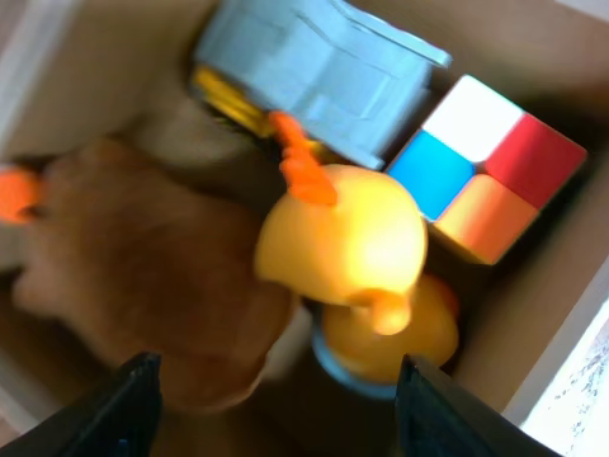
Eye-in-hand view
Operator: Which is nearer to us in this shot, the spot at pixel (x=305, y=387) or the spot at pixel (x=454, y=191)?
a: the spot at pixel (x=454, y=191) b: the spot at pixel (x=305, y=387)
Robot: a
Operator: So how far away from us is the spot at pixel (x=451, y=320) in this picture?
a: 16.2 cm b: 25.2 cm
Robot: a
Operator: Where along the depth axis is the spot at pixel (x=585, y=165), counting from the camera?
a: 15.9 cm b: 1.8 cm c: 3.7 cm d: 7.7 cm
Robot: a
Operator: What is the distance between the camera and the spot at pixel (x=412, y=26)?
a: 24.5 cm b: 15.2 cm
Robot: b
